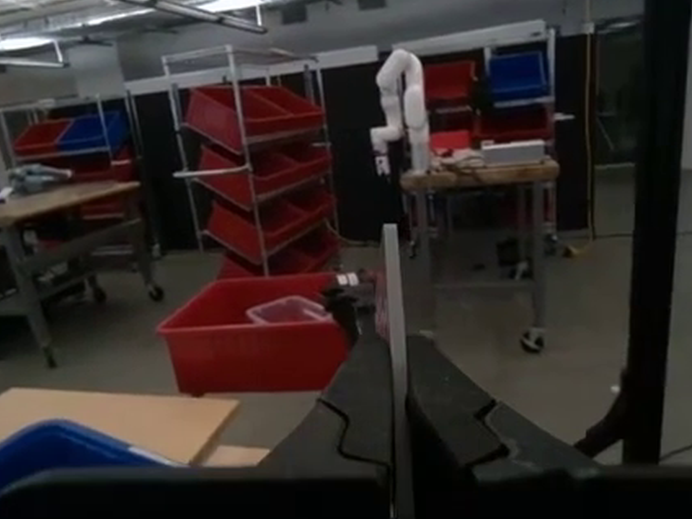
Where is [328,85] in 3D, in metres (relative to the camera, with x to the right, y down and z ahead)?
(-0.125, -1.272, 3.888)

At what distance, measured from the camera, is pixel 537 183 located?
8.058ft

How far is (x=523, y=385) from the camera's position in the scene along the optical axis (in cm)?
244.6

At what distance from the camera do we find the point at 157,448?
3.717 feet

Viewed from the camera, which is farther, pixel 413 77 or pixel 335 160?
pixel 335 160

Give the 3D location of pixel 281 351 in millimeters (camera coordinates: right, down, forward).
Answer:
(-165, 237, 1356)

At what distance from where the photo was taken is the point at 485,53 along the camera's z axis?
409.5 centimetres

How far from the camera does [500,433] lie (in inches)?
2.56

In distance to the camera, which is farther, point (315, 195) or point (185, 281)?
point (185, 281)

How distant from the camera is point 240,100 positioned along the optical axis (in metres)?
2.866

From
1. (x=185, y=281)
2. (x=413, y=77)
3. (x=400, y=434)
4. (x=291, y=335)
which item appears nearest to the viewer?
(x=400, y=434)

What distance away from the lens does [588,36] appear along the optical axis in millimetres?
4007

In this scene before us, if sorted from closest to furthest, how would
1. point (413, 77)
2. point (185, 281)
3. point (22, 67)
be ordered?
point (413, 77) → point (185, 281) → point (22, 67)

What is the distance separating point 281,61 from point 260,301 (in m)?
2.477

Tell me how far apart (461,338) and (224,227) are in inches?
59.40

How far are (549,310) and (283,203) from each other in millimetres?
1771

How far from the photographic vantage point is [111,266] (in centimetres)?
463.2

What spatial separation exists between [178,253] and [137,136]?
1.190 m

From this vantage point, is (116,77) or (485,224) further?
(116,77)

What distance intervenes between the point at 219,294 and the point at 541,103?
3.061 metres

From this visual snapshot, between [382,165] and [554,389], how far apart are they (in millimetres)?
1345

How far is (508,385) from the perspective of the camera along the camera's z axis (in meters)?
2.459

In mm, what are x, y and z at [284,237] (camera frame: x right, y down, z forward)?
(-372, -133, 3227)
